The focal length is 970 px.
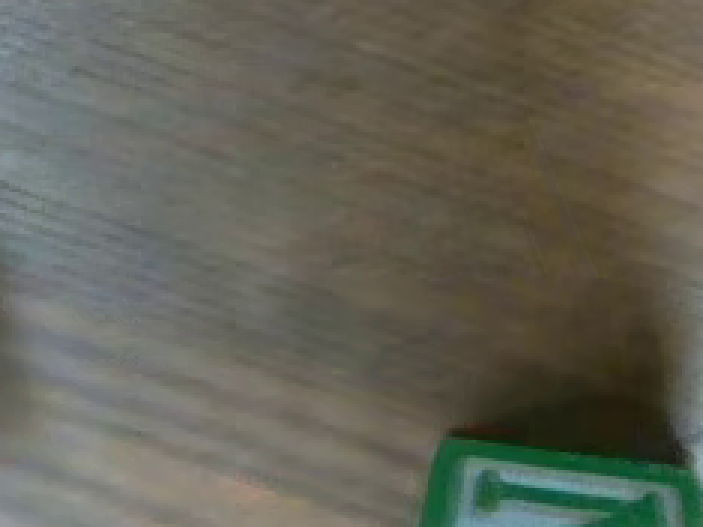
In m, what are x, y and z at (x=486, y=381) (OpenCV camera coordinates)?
(0.015, 0.013, 0.104)

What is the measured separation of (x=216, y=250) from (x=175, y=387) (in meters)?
0.02

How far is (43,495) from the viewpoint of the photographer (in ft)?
0.40

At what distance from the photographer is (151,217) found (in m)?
0.10

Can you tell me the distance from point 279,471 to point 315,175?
35 mm

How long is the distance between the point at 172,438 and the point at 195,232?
0.03m

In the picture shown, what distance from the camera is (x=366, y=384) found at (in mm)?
107

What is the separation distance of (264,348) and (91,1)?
1.54 inches

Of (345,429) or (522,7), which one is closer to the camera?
(522,7)

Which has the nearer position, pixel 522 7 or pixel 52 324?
pixel 522 7

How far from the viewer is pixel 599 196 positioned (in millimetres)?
95

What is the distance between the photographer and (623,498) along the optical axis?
3.72 inches

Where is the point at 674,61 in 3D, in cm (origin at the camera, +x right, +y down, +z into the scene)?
(3.1, -1.9, 8.9)

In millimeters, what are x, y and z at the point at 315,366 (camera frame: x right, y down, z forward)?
(-3, 11, 108)

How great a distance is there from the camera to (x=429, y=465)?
0.11 m

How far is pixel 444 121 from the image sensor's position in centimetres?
9.5

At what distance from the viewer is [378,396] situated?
10.8cm

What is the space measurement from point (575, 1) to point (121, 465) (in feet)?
0.24

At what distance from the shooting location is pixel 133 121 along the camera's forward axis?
0.334ft

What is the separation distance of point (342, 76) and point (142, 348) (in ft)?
0.12
